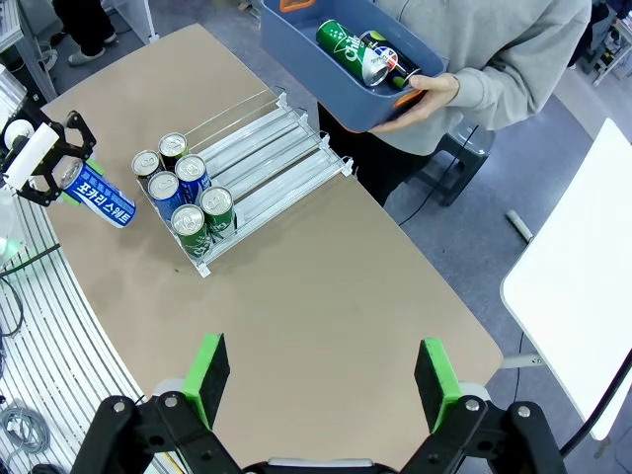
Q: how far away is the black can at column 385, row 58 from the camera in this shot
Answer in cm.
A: Roughly 49.7cm.
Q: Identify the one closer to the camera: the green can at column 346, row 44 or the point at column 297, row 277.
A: The green can at column 346, row 44, by the look of it.
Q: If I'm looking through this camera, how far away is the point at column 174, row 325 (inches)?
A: That's 23.5in.
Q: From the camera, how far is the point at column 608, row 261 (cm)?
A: I'd say 81.2cm.
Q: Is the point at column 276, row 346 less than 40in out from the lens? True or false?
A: true
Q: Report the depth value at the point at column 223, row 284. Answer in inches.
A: 25.0in.
